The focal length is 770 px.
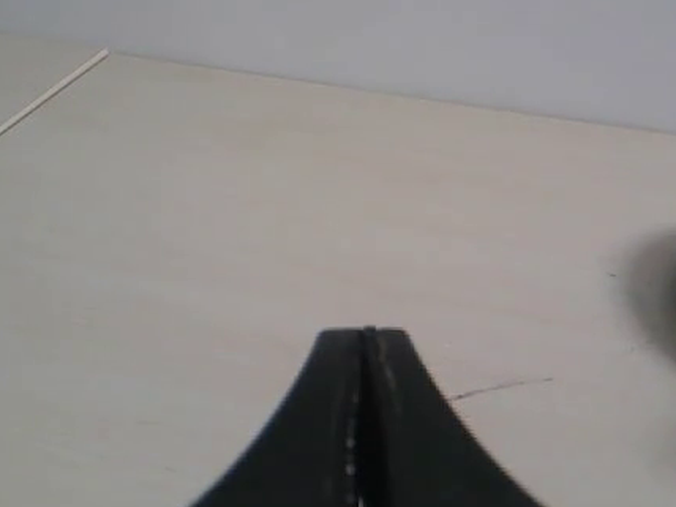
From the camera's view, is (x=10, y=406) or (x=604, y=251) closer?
(x=10, y=406)

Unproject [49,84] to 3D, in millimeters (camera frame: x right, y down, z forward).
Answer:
(-249, -146, 672)

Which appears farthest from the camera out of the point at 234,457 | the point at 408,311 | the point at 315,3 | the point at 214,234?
the point at 315,3

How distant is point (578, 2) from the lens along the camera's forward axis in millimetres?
621

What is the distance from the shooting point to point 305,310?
44.4cm

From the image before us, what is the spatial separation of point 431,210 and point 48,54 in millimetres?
418

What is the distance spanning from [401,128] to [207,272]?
24.9cm

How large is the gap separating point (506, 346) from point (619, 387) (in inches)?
2.38

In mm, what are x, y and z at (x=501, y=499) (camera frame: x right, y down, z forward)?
(15, 23, 75)

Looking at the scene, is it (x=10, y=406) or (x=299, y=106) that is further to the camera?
(x=299, y=106)

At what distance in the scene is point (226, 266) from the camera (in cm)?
47.3

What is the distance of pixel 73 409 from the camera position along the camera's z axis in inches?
14.83

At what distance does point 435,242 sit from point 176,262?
16.5 cm

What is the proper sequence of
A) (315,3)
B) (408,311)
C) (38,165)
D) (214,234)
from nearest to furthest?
(408,311), (214,234), (38,165), (315,3)

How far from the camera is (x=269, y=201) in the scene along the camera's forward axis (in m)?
0.536

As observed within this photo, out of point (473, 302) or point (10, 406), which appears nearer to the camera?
point (10, 406)

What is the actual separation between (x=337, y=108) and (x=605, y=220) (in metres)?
0.252

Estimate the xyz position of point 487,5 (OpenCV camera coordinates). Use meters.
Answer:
(0.126, -0.209, 0.637)

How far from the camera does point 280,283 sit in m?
0.463

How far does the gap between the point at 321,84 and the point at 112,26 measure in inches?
8.04

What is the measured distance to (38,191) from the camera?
53.1cm

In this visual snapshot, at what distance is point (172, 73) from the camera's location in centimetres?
71.3

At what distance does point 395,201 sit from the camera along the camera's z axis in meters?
0.546
